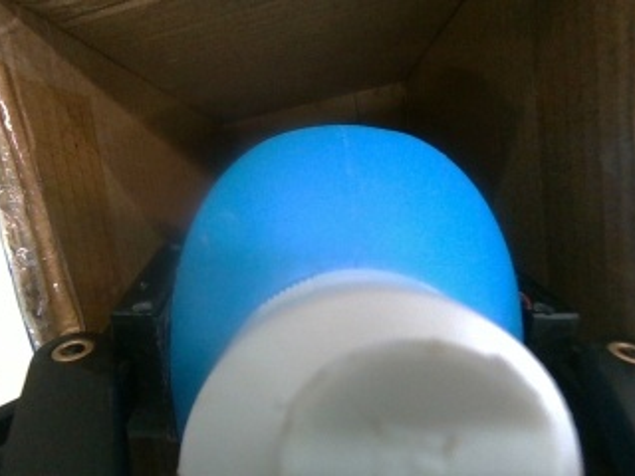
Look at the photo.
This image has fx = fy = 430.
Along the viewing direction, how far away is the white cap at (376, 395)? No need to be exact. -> Close to 5cm.
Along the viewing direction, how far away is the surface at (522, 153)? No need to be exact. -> Close to 10cm.
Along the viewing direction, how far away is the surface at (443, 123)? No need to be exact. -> Close to 16cm.
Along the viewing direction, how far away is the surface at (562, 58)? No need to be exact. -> Close to 8cm.
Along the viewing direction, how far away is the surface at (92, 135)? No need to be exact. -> Close to 9cm.
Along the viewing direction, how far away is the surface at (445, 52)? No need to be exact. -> Close to 15cm.
